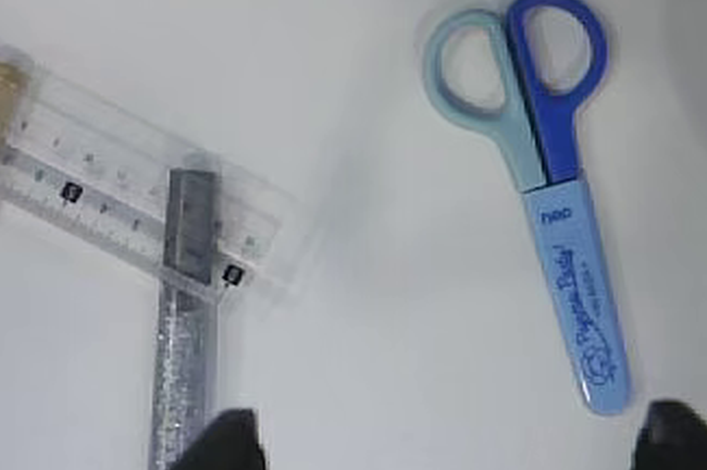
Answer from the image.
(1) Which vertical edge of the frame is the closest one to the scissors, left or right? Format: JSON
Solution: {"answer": "right"}
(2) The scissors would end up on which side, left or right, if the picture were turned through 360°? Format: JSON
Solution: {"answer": "right"}
